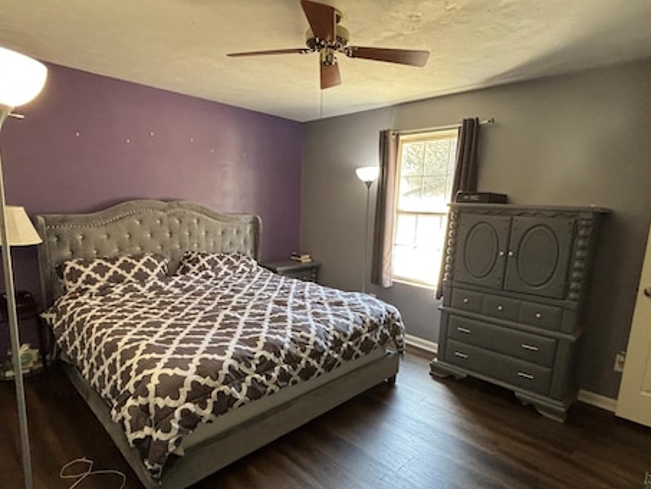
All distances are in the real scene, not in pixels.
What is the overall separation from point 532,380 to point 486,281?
80cm

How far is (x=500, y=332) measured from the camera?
9.31 ft

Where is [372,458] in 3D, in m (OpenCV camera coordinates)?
(0.28, 1.27, 2.09)

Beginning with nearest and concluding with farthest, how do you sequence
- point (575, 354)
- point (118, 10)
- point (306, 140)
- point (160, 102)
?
point (118, 10) < point (575, 354) < point (160, 102) < point (306, 140)

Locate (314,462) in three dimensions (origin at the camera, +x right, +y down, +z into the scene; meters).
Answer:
(-0.07, 1.26, 2.03)

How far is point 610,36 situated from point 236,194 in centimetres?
347

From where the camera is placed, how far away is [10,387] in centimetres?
272

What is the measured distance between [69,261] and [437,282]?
3.33 m

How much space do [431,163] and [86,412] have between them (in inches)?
143

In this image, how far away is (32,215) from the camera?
119 inches

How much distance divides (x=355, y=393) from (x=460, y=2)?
2.45 meters

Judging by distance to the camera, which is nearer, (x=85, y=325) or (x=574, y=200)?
(x=85, y=325)

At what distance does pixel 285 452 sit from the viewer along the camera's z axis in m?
2.11

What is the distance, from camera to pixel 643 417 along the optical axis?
2.47m

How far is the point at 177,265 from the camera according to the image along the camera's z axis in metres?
3.76

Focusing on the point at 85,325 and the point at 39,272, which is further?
the point at 39,272

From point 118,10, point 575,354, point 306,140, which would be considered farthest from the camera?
point 306,140

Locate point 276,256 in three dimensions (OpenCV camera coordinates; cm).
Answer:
(-64, 18, 487)

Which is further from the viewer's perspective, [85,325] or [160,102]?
[160,102]

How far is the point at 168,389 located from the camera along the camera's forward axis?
1656 mm

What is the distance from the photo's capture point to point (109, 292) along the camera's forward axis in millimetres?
2907

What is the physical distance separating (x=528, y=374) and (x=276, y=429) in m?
1.90

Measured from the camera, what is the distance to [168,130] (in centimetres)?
374
